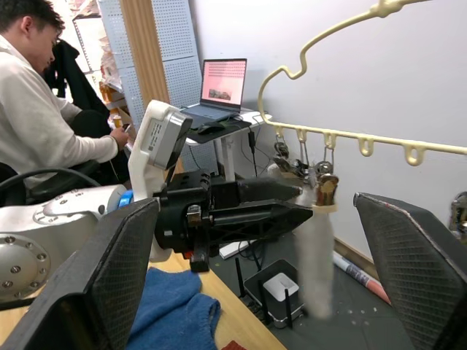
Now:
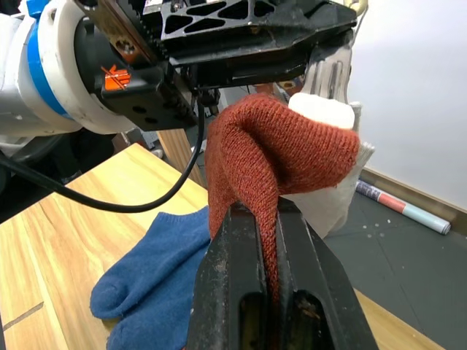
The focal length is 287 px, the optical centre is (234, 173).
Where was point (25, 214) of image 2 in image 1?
hidden
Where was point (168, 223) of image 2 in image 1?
[157, 278]
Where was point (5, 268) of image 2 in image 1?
hidden
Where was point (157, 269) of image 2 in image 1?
[138, 319]
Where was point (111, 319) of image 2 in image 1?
out of view
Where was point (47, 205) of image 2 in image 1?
hidden
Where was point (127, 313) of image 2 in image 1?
out of view
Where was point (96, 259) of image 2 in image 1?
hidden
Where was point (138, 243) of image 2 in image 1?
hidden
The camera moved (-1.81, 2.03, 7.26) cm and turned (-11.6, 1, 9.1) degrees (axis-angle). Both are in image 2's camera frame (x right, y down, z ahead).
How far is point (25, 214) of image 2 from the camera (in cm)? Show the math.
In image 1: hidden, so can't triangulate
Depth by eye ≈ 49.8 cm
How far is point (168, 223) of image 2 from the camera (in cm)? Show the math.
In image 1: (157, 278)
Lens distortion: small
Without the rotation = (157, 278) rotated by (11.6, -1, -9.1) degrees = (168, 227)
Disparity in y = 227 − 223 = 4 px, too small to triangulate
Depth by eye ≈ 38.5 cm
